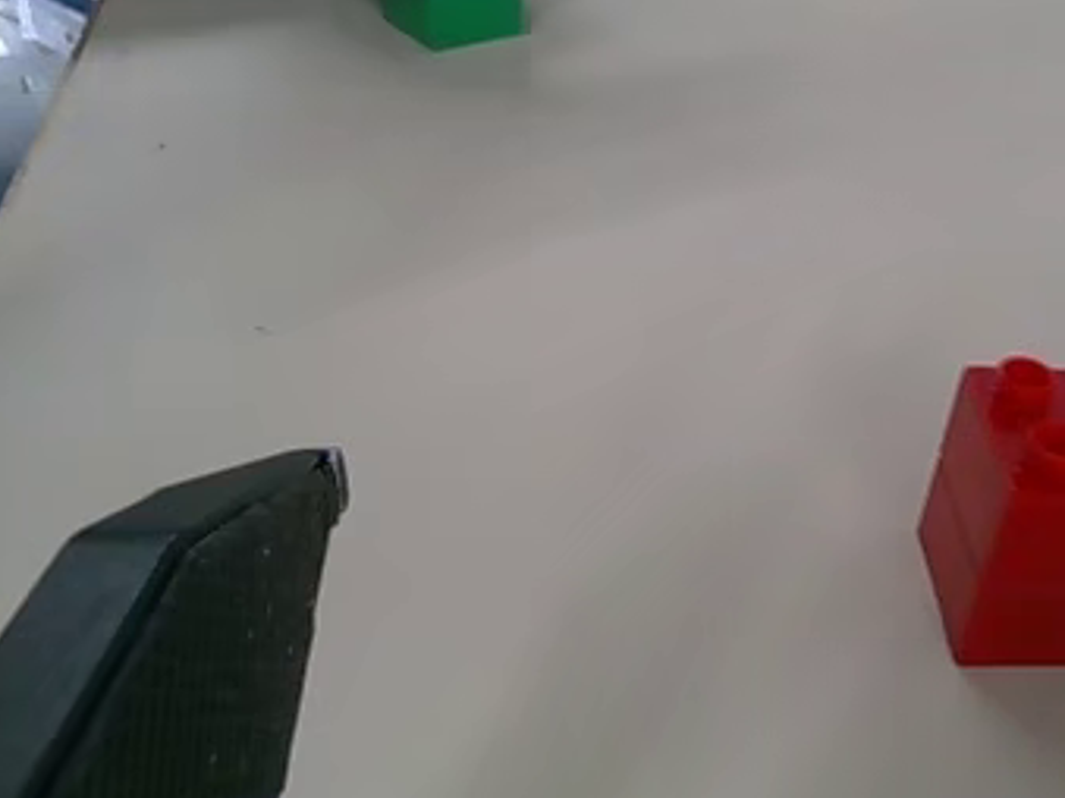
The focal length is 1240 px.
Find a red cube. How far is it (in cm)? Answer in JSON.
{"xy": [1057, 526], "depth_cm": 18.4}
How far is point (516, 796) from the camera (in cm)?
17.8
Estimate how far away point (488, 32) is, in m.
0.373
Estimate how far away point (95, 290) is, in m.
0.265
